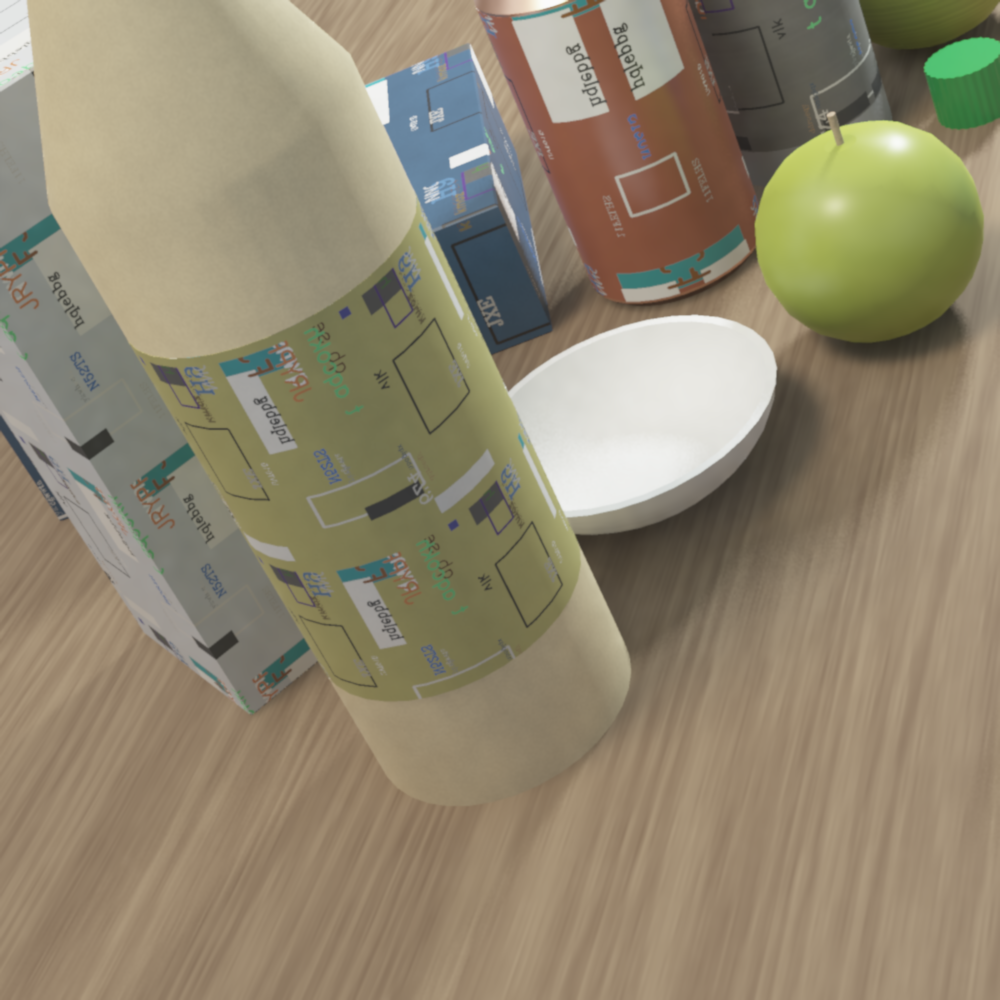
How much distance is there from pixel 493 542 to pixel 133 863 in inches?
6.16

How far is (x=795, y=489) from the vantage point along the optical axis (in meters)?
0.550

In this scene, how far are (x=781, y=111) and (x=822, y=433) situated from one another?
16.1cm

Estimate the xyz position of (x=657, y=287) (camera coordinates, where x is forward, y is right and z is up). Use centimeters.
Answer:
(65.2, 5.5, 7.4)

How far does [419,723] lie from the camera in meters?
0.480

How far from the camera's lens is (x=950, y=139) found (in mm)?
675

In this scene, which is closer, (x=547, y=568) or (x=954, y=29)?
(x=547, y=568)

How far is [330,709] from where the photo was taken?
552 millimetres

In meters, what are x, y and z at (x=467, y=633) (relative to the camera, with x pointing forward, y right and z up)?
(0.464, -0.008, -0.033)

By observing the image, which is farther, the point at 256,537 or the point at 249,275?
the point at 256,537

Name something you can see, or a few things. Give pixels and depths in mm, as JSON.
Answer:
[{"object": "cap", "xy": [965, 83], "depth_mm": 665}]

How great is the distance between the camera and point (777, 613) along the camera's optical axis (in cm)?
51.0

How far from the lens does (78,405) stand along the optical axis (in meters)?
0.503

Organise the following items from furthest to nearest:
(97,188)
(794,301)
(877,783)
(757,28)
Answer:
(757,28) → (794,301) → (877,783) → (97,188)

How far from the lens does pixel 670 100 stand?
0.617 meters

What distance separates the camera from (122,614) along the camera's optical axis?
0.638m

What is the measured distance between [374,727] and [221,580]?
0.080 m
